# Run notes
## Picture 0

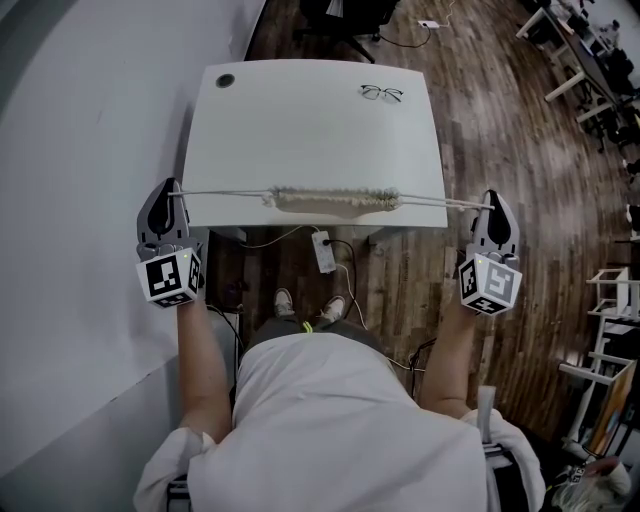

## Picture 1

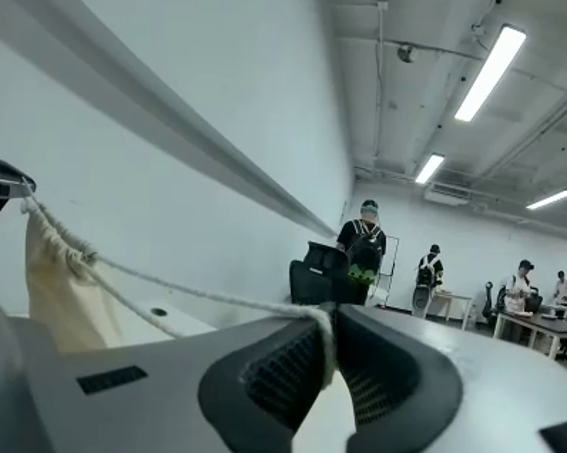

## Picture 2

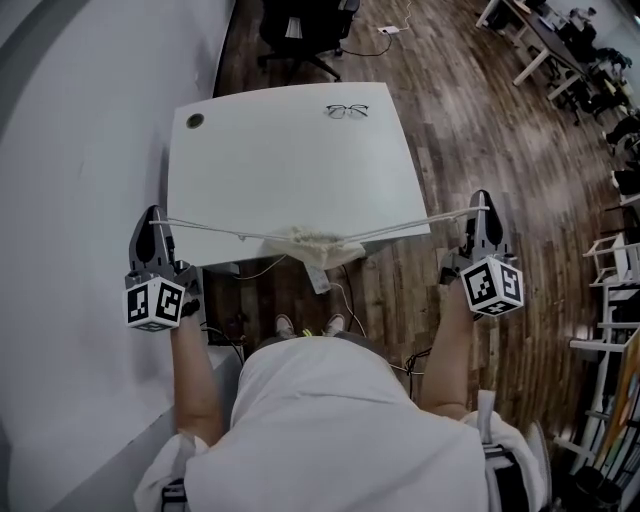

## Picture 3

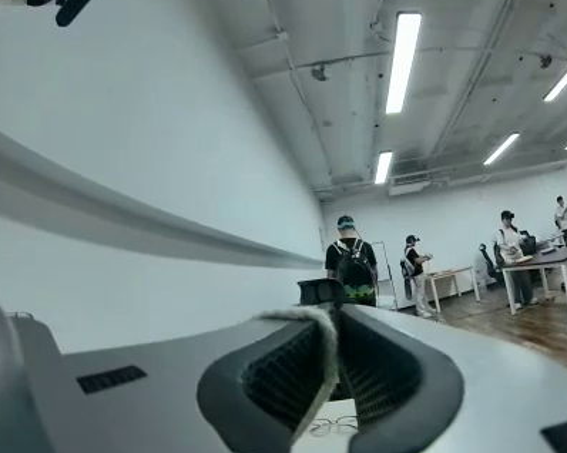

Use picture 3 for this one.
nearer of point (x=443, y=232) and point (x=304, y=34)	point (x=304, y=34)
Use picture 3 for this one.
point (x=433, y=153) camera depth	3.35 meters
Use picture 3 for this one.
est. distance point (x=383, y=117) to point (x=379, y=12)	1.60 meters
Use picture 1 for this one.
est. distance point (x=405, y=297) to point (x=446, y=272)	1.04 meters
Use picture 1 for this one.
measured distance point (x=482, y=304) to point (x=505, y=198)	2.35 meters
